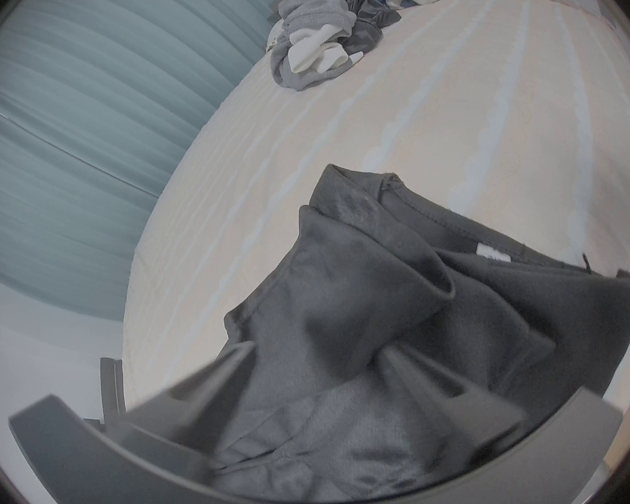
### Is the point at (232, 117) nearer than 100 cm to the camera or not? Yes or no?
yes

### How far does the camera sit from the point at (154, 255)? (in cm) No need to be exact. Just the number.
50

### How much distance separates the camera from the point at (141, 307)? (in cm) No need to be exact. Just the number.
46

### I'm wondering how far the point at (141, 307) is from the point at (154, 255). (in cm) No need to be exact. Just the number.
18

### Compute the depth of the point at (477, 337) in camera coordinates. (in cm) No need to be exact. Just the number.
7

### Depth check: which is nearer the camera, the point at (231, 241) or the point at (283, 304)?
point at (283, 304)

### What distance is the point at (327, 90) from the camera at? (in cm) No need to be exact. Just the number.
22

